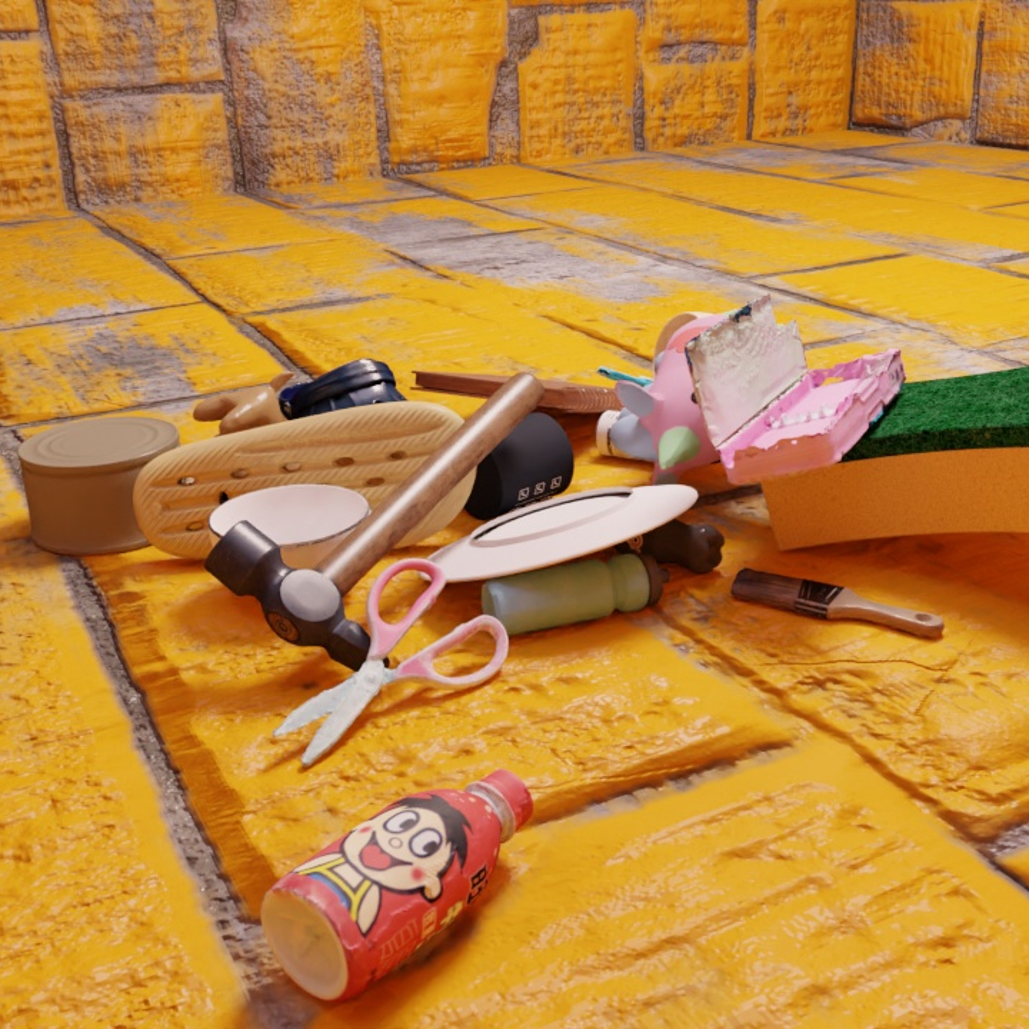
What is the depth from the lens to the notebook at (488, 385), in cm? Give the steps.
Opposite edges: (415, 371), (621, 406)
True size parallel to the image plane ≈ 19.9 cm
Apparent size = √((621 - 415)² + (406 - 371)²) = 209 px
Focal length ≈ 1310 px
Distance from the camera = focal length × true size / apparent size = 1310 × 19.9 / 209 = 124.7 cm
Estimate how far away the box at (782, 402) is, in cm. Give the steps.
Opposite edges: (691, 375), (905, 375)
True size parallel to the image plane ≈ 15.4 cm
Apparent size = 905 - 691 = 214 px
Distance from the camera = focal length × true size / apparent size = 1310 × 15.4 / 214 = 94.3 cm
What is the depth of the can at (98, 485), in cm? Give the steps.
Opposite edges: (21, 444), (179, 443)
True size parallel to the image plane ≈ 12.8 cm
Apparent size = √((179 - 21)² + (444 - 443)²) = 158 px
Distance from the camera = focal length × true size / apparent size = 1310 × 12.8 / 158 = 106.1 cm
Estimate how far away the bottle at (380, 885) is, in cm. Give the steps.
Opposite edges: (280, 964), (529, 791)
True size parallel to the image plane ≈ 13.9 cm
Apparent size = √((529 - 280)² + (964 - 791)²) = 303 px
Distance from the camera = focal length × true size / apparent size = 1310 × 13.9 / 303 = 60.1 cm
